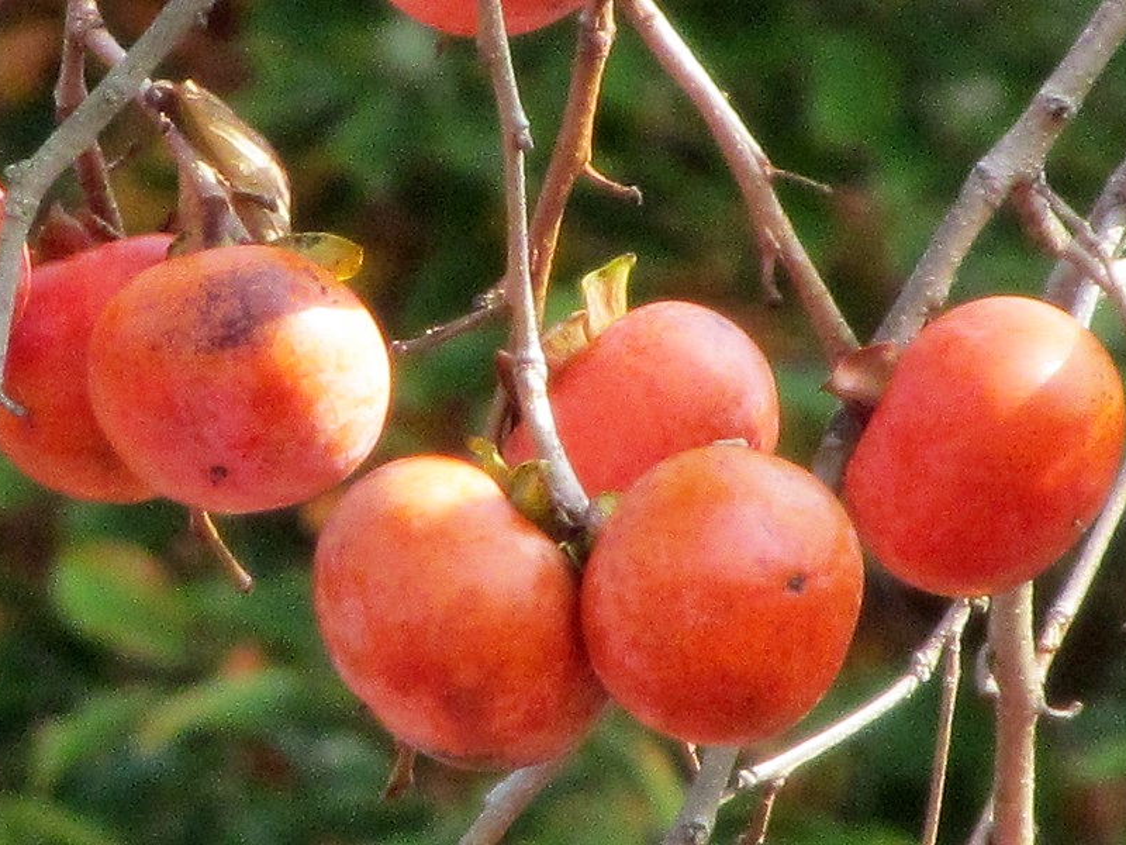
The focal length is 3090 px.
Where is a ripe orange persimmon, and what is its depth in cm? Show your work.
Position in the image: (455, 616)
Edges: (359, 480), (551, 756)
Size in the image = sqrt((551 - 359)^2 + (756 - 480)^2) = 336 px
True size ≈ 6.4 cm
Depth = focal length * true size / size in the image = 3090 * 6.4 / 336 = 58.9 cm
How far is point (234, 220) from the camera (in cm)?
65.5
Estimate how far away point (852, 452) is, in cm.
64.0
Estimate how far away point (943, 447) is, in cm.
61.3
